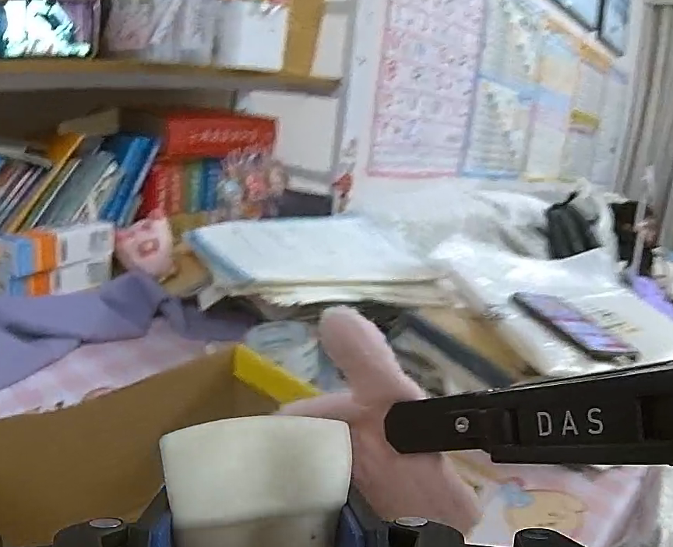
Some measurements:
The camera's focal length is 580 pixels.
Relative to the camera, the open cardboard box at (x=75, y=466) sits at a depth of 34.5 cm.
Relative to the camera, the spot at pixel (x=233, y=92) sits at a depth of 109.5 cm.
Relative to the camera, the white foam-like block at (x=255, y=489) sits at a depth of 11.6 cm.
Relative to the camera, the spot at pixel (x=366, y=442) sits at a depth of 21.0 cm.
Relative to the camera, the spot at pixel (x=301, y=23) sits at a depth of 87.2 cm.
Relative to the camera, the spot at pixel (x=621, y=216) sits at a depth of 258.0 cm.
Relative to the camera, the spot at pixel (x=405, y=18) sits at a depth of 145.5 cm.
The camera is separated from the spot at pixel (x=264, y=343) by 61.7 cm.
